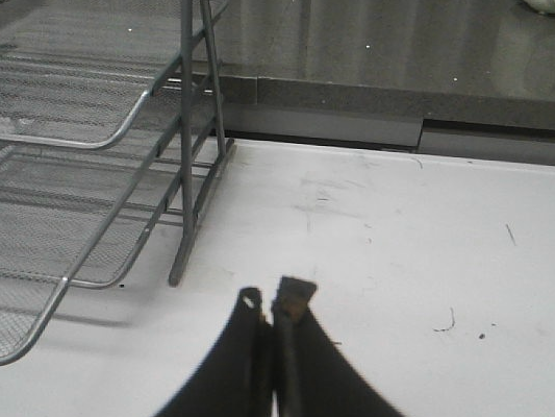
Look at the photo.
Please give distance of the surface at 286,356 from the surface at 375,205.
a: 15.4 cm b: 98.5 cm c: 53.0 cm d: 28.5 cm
c
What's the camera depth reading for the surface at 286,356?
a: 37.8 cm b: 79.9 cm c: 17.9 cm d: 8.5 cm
d
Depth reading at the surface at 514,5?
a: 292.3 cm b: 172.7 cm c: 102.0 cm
c
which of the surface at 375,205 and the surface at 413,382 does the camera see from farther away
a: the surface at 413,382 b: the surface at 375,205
b
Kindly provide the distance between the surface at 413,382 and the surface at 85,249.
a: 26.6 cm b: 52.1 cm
a
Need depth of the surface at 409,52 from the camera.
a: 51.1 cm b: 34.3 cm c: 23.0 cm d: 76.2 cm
d
